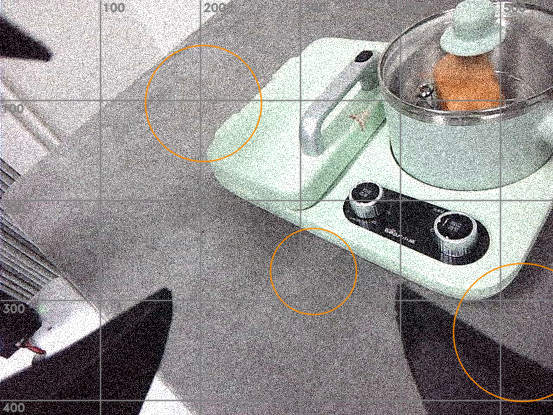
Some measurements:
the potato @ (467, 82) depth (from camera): 33 cm.
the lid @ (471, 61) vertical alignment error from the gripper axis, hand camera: Up: 7 cm.
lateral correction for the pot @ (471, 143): Right: 15 cm.
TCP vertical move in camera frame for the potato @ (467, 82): Up.
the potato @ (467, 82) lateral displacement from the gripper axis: Right: 15 cm.
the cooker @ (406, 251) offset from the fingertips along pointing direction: 20 cm.
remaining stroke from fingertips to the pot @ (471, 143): 21 cm.
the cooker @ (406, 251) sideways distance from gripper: Right: 11 cm.
